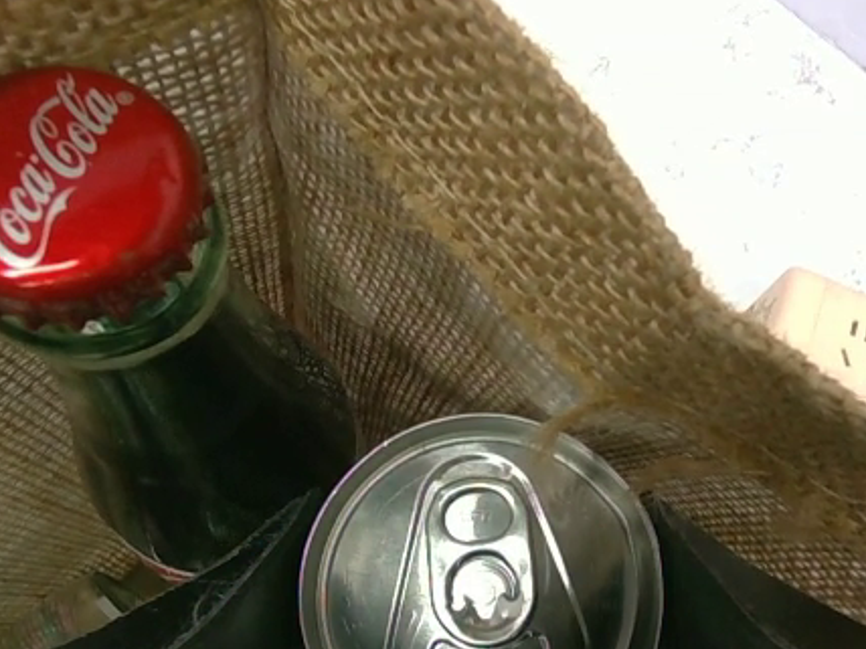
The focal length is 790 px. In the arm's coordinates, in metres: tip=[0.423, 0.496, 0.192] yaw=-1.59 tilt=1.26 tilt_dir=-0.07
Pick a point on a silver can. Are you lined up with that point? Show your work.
Silver can: pixel (482, 579)
Spot straight below the gripper: (483, 518)
Gap right in the picture ≈ -0.005 m
Gap up in the picture ≈ -0.017 m
Picture right, in the arm's axes = (cos(yaw), sin(yaw)) = (cos(-1.59), sin(-1.59)) = (-0.019, -1.000)
Picture up, in the arm's axes = (-sin(yaw), cos(yaw)) = (1.000, -0.019)
Move = gap right × picture right + gap up × picture up = -0.005 × (-0.019, -1.000) + (-0.017) × (1.000, -0.019) = (-0.017, 0.005) m
Goal = tip + move = (0.423, 0.496) + (-0.017, 0.005) = (0.406, 0.501) m
Length of the move = √((-0.017)² + 0.005²) = 0.018 m
Lined up (within 0.02 m)? 0.018 < 0.02, so yes
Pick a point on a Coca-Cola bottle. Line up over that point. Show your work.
Coca-Cola bottle: pixel (53, 195)
Spot straight below the gripper: (483, 518)
Gap right in the picture ≈ -0.054 m
Gap up in the picture ≈ 0.013 m
Picture right, in the arm's axes = (cos(yaw), sin(yaw)) = (cos(-1.59), sin(-1.59)) = (-0.019, -1.000)
Picture up, in the arm's axes = (-sin(yaw), cos(yaw)) = (1.000, -0.019)
Move = gap right × picture right + gap up × picture up = -0.054 × (-0.019, -1.000) + 0.013 × (1.000, -0.019) = (0.014, 0.054) m
Goal = tip + move = (0.423, 0.496) + (0.014, 0.054) = (0.437, 0.550) m
Length of the move = √(0.014² + 0.054²) = 0.056 m
Lined up before moving (within 0.02 m)? 0.056 ≥ 0.02, so no
